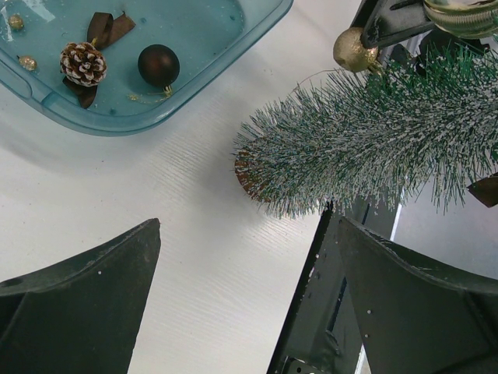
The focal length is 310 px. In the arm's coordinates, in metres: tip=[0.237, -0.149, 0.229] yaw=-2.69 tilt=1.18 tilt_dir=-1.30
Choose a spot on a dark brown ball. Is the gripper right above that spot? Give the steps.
Dark brown ball: at (158, 61)
Going straight down, the gripper lands at: (171, 250)
Error right in the picture ≈ -0.036 m
Error up in the picture ≈ 0.206 m
Picture right, in the arm's axes = (cos(yaw), sin(yaw)) = (cos(-2.69), sin(-2.69)) = (-0.900, -0.436)
Picture up, in the arm's axes = (-sin(yaw), cos(yaw)) = (0.436, -0.900)
Move = error right × picture right + error up × picture up = -0.036 × (-0.900, -0.436) + 0.206 × (0.436, -0.900) = (0.122, -0.170) m
Goal = tip + move = (0.237, -0.149) + (0.122, -0.170) = (0.359, -0.319) m
Distance to move = √(0.122² + (-0.170)²) = 0.209 m
Lined up (within 0.02 m)? 0.209 ≥ 0.02, so no
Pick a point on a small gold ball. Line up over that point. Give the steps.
Small gold ball: at (352, 56)
Going straight down, the gripper lands at: (171, 250)
Error right in the picture ≈ 0.110 m
Error up in the picture ≈ 0.157 m
Picture right, in the arm's axes = (cos(yaw), sin(yaw)) = (cos(-2.69), sin(-2.69)) = (-0.900, -0.436)
Picture up, in the arm's axes = (-sin(yaw), cos(yaw)) = (0.436, -0.900)
Move = error right × picture right + error up × picture up = 0.110 × (-0.900, -0.436) + 0.157 × (0.436, -0.900) = (-0.031, -0.189) m
Goal = tip + move = (0.237, -0.149) + (-0.031, -0.189) = (0.206, -0.338) m
Distance to move = √((-0.031)² + (-0.189)²) = 0.192 m
Lined up before moving (within 0.02 m)? 0.192 ≥ 0.02, so no
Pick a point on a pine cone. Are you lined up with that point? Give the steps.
Pine cone: at (83, 65)
Going straight down, the gripper lands at: (171, 250)
Error right in the picture ≈ -0.108 m
Error up in the picture ≈ 0.181 m
Picture right, in the arm's axes = (cos(yaw), sin(yaw)) = (cos(-2.69), sin(-2.69)) = (-0.900, -0.436)
Picture up, in the arm's axes = (-sin(yaw), cos(yaw)) = (0.436, -0.900)
Move = error right × picture right + error up × picture up = -0.108 × (-0.900, -0.436) + 0.181 × (0.436, -0.900) = (0.176, -0.116) m
Goal = tip + move = (0.237, -0.149) + (0.176, -0.116) = (0.413, -0.265) m
Distance to move = √(0.176² + (-0.116)²) = 0.211 m
Lined up (within 0.02 m)? 0.211 ≥ 0.02, so no
